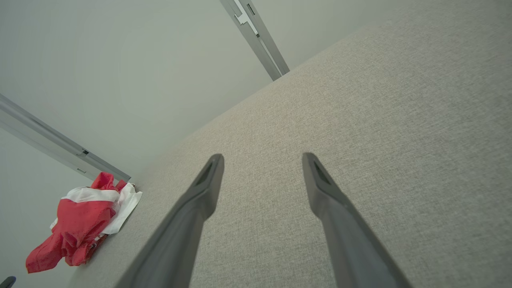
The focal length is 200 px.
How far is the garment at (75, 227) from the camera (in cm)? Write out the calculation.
True size ~ 8.8 cm
Endpoints: (56, 216), (95, 239)
Size in pixels = sqrt((95 - 56)**2 + (239 - 216)**2) = 45 px
Depth = focal length * true size / size in pixels = 200 * 8.8 / 45 = 39.1 cm
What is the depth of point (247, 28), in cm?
66.0
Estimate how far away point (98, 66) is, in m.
0.733
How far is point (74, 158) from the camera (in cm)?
91.3
